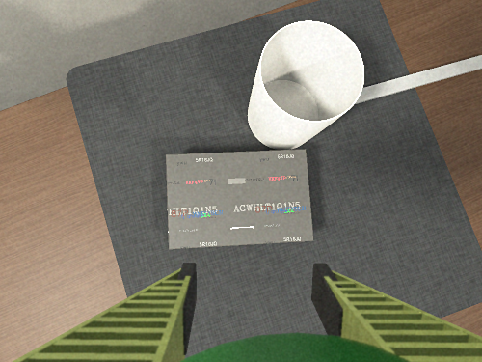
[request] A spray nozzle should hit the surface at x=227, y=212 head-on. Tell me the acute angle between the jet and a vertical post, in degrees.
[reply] 0
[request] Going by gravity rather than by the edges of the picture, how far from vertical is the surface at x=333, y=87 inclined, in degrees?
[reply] 2
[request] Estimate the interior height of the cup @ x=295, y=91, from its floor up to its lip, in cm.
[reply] 10.6
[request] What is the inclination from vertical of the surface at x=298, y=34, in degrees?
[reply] 1
